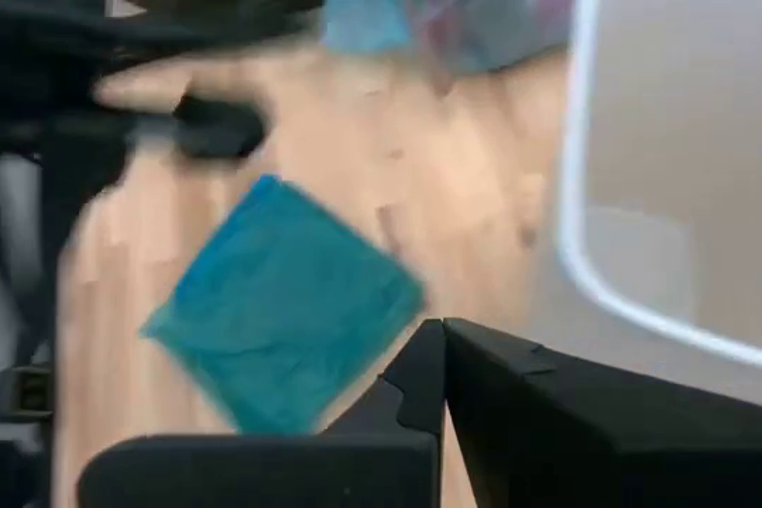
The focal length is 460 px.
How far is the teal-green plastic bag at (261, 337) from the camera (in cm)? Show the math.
Real size ≈ 21.2 cm
Endpoints: (213, 396), (351, 230)
Apparent size = √((351 − 213)² + (396 − 230)²) = 216 px
Depth = focal length × real size / apparent size = 460 × 21.2 / 216 = 45.1 cm
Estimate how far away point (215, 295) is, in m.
0.469
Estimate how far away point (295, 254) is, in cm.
47.7
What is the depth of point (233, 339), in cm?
45.1
